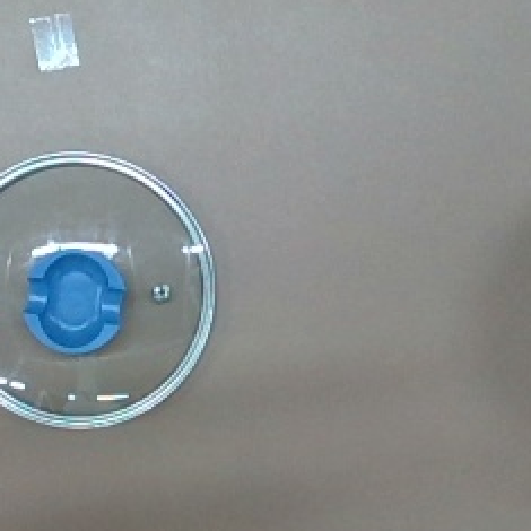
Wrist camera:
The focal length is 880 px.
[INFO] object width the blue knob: 5 centimeters
